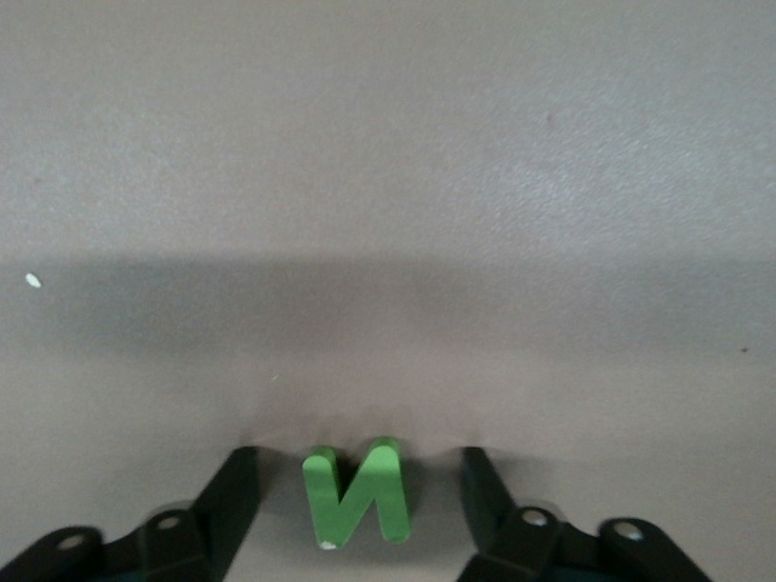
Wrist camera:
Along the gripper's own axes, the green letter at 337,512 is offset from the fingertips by 0.6 cm left, 0.5 cm down and 2.2 cm back.
